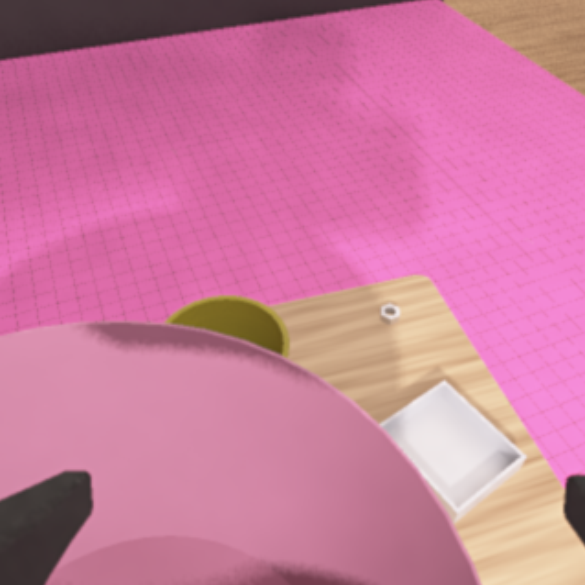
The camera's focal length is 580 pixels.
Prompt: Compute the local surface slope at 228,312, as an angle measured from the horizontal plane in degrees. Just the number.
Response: 83

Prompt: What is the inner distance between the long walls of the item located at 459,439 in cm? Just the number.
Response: 5.1

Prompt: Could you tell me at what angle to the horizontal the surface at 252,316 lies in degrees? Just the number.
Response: 82

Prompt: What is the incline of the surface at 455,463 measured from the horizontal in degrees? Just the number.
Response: 0

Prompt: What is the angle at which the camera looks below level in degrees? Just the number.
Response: 46

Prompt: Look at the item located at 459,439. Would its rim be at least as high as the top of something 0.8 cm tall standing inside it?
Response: yes

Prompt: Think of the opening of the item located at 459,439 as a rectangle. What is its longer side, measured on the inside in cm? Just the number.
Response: 6.1

